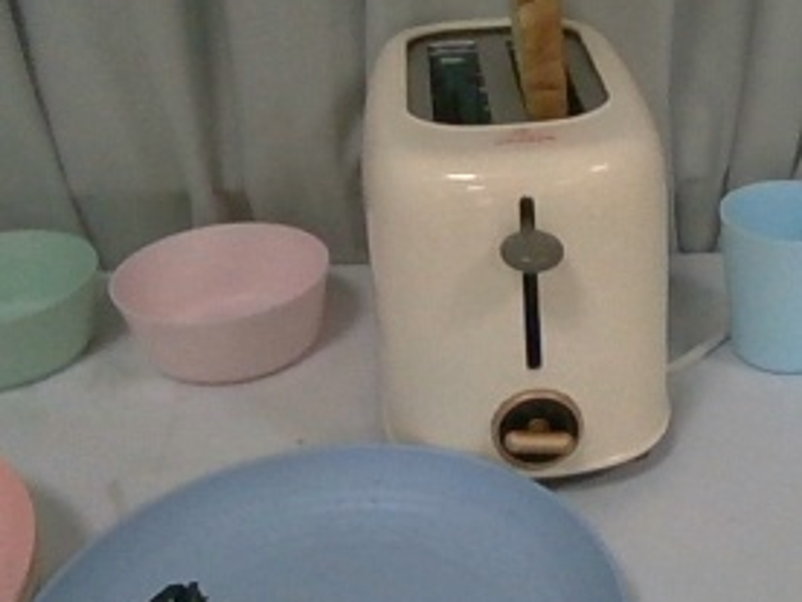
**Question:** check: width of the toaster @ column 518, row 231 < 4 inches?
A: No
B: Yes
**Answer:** A

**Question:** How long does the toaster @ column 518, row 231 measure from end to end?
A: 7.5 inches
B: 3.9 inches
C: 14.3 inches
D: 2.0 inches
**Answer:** A

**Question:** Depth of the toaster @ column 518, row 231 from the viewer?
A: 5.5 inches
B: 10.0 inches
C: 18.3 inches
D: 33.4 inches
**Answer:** C

